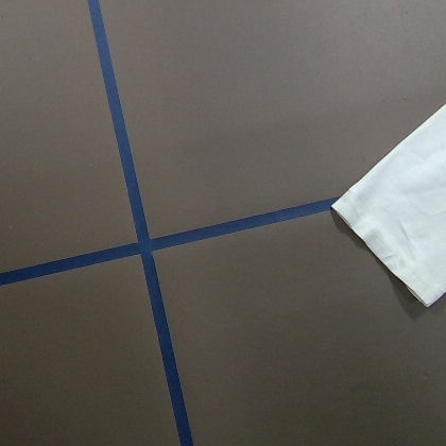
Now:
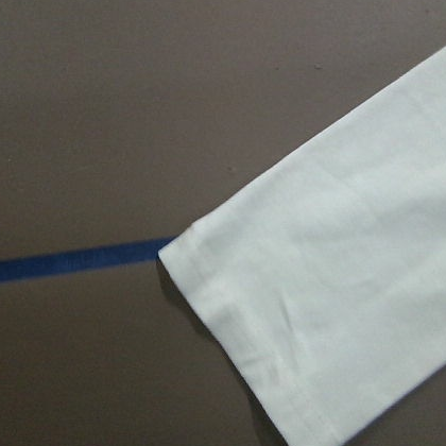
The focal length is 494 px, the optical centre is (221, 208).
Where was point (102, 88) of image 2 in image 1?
[281, 108]
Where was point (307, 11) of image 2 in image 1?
[374, 59]
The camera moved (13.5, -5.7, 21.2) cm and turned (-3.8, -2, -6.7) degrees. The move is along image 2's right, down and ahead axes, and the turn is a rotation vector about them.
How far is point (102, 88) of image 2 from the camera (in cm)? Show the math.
Match in image 1: (281, 108)
Lens distortion: small
Without the rotation = (281, 108) rotated by (3.8, 2, 6.7) degrees = (313, 82)
Shift in x = 313 - 102 = 211 px
Pixels from centre = 313 - 221 = 92 px
Depth = (focal length * move right - pixels from centre * move ahead) / shift = (494 * 13.5 - 92 * 21.2) / 211 = (6669 - 1950.4) / 211 = 4718.6 / 211 = 22.4 cm
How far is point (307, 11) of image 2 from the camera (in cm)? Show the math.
Match in image 1: (374, 59)
Lens distortion: small
Without the rotation = (374, 59) rotated by (3.8, 2, 6.7) degrees = (416, 41)
Shift in x = 416 - 307 = 109 px
Pixels from centre = 416 - 221 = 195 px
Depth = (focal length * move right - pixels from centre * move ahead) / shift = (494 * 13.5 - 195 * 21.2) / 109 = (6669 - 4134) / 109 = 2535 / 109 = 23.3 cm
